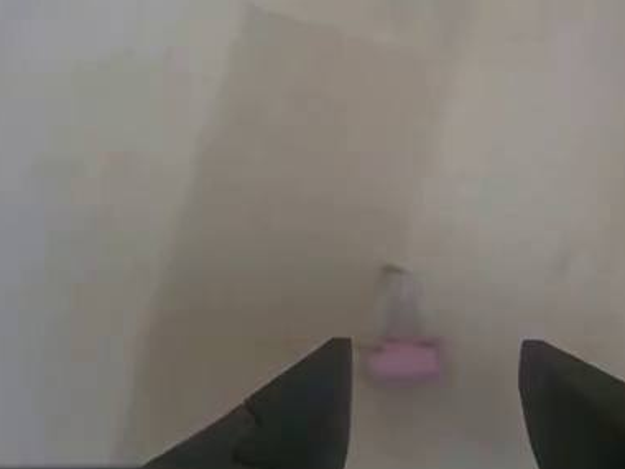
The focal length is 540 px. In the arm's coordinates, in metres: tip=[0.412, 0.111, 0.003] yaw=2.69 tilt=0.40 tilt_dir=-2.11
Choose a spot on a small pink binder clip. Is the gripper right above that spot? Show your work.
Small pink binder clip: at (403, 362)
Where the gripper would land: (433, 376)
Offset right in the picture ≈ -0.006 m
Offset up in the picture ≈ 0.003 m
Picture right, in the arm's axes = (cos(yaw), sin(yaw)) = (cos(2.69), sin(2.69)) = (-0.900, 0.436)
Picture up, in the arm's axes = (-sin(yaw), cos(yaw)) = (-0.436, -0.900)
Move = offset right × picture right + offset up × picture up = -0.006 × (-0.900, 0.436) + 0.003 × (-0.436, -0.900) = (0.004, -0.005) m
Target = tip + move = (0.412, 0.111) + (0.004, -0.005) = (0.416, 0.106) m
Length of the move = √(0.004² + (-0.005)²) = 0.006 m
Lined up (within 0.02 m)? 0.006 < 0.02, so yes
